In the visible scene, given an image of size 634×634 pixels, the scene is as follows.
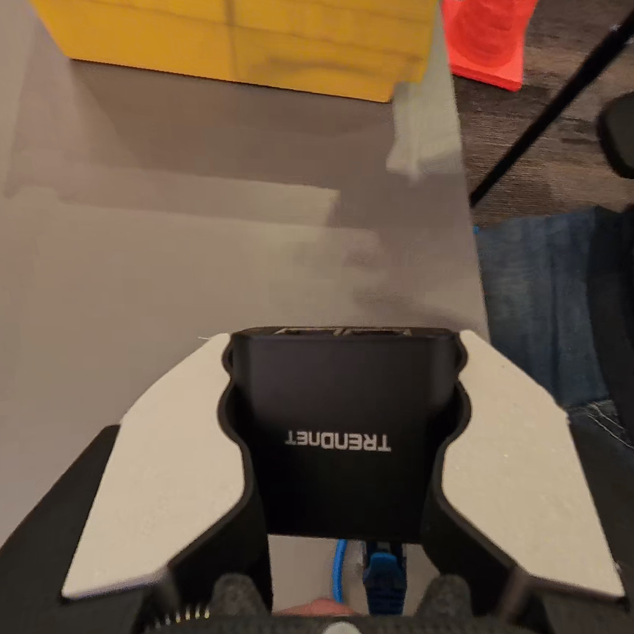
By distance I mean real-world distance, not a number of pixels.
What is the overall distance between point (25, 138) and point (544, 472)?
1.317 feet

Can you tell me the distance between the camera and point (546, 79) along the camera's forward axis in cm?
148.1

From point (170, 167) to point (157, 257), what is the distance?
0.253 ft

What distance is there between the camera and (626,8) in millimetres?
1673

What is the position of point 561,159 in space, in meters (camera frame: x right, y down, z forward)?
(0.808, -0.495, 1.354)

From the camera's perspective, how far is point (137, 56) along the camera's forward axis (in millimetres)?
359

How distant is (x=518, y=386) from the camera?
0.095 metres

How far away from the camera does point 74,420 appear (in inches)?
10.49

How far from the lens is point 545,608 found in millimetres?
49

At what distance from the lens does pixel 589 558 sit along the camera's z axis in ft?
0.180

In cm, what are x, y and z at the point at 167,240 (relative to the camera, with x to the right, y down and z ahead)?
(-10.8, -5.1, 32.0)

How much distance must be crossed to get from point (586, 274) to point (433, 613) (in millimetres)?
406

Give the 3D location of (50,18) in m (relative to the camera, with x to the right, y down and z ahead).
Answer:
(-0.184, -0.203, 0.333)

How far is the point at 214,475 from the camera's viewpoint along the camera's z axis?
74 millimetres

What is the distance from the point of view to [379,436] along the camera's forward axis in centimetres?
9.0
